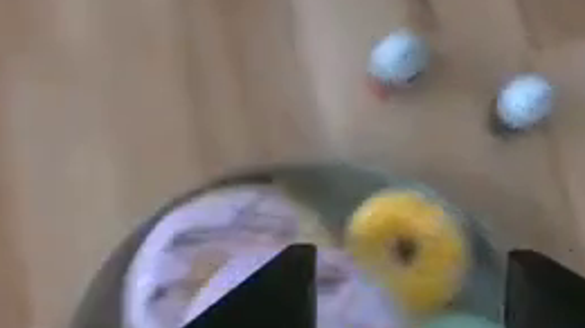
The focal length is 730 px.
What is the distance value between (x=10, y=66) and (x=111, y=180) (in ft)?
0.219

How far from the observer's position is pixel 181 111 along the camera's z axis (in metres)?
0.311

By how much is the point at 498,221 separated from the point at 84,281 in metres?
0.171

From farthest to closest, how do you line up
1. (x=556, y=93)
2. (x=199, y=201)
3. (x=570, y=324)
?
1. (x=556, y=93)
2. (x=199, y=201)
3. (x=570, y=324)

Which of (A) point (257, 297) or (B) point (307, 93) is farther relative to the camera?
(B) point (307, 93)

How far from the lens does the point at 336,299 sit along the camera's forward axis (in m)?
0.234

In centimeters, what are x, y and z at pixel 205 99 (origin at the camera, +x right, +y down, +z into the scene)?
(-3.6, -2.7, 31.1)

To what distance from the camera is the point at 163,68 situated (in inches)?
12.37

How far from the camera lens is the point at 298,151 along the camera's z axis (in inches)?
12.01

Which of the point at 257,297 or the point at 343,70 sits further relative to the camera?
the point at 343,70

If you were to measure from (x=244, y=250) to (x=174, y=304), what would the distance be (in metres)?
0.031

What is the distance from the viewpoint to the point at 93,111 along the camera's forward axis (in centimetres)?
31.4

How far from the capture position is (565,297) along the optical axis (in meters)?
0.085

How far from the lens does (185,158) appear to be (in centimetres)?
30.9

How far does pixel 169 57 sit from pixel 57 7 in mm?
54

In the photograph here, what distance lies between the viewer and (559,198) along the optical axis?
0.963 feet

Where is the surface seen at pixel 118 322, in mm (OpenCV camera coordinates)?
(-67, 62, 291)

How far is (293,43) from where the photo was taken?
0.311 meters

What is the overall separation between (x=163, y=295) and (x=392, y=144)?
11.0cm

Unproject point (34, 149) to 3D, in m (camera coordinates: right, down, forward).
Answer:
(-0.107, -0.006, 0.314)

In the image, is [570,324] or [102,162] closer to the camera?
[570,324]

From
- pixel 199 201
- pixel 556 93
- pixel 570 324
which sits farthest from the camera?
pixel 556 93

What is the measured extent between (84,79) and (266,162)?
0.280 feet
